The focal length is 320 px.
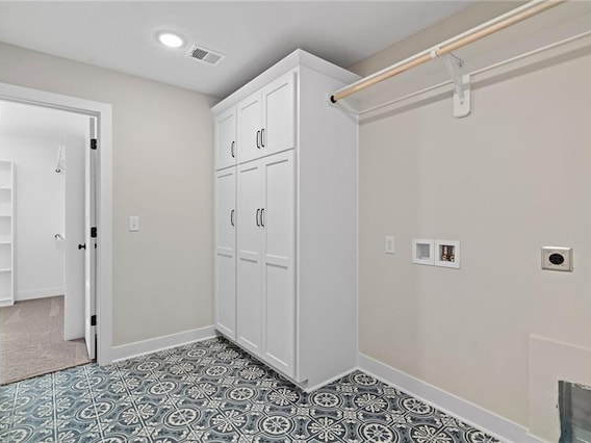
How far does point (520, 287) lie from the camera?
1720 millimetres

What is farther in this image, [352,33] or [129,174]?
[129,174]

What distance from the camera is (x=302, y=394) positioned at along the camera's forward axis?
2.20 m

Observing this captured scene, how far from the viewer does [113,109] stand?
8.99 ft

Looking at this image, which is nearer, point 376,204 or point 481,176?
point 481,176

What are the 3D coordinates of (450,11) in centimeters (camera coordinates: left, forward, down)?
(-94, 197, -127)

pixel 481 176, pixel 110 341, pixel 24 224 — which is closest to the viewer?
pixel 481 176

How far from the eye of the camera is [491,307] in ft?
6.00

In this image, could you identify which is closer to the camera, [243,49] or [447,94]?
[447,94]

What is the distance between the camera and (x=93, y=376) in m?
2.46

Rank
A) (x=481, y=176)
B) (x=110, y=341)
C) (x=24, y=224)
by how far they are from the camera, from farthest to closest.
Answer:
1. (x=24, y=224)
2. (x=110, y=341)
3. (x=481, y=176)

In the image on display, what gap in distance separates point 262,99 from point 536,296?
85.3 inches

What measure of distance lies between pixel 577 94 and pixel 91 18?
275cm

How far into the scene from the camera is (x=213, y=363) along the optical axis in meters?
2.68

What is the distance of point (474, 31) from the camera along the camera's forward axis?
1573 mm

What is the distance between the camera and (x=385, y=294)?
238cm

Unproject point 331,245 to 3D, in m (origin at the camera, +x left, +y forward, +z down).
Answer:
(-0.26, 2.38, 0.18)

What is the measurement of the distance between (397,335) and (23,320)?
14.3 feet

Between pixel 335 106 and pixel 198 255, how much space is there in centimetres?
192

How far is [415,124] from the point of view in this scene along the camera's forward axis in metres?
2.18

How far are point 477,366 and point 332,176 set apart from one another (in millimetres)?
1496

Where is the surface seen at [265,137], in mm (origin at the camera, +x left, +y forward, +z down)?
(227, 2472, -641)

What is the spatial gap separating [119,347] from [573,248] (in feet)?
10.5
